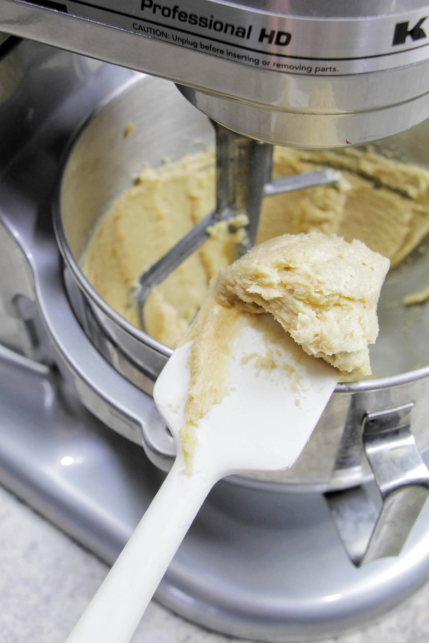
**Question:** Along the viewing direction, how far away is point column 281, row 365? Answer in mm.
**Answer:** about 362 millimeters

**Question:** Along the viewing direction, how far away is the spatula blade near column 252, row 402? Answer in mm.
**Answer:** about 357 millimeters

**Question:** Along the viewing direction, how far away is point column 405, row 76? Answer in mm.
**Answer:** about 319 millimeters

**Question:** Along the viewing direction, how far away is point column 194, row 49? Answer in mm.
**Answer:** about 322 millimeters

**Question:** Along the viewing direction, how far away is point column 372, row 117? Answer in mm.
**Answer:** about 330 millimeters

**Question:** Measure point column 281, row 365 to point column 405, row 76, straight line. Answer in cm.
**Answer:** about 12.4 centimeters

